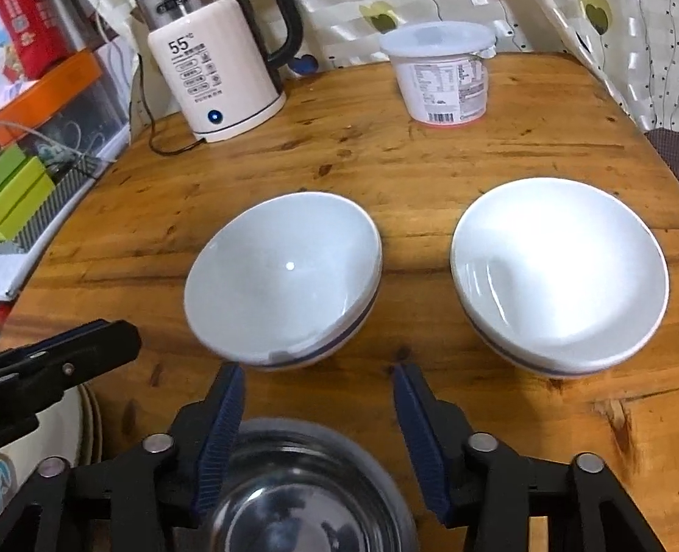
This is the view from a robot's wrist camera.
the spot at 61,429 z-depth ... 225 millimetres.
steel bowl position in the image ... 311,535
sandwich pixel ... No sandwich visible.
the spot at 345,125 distance to camera ... 398 millimetres.
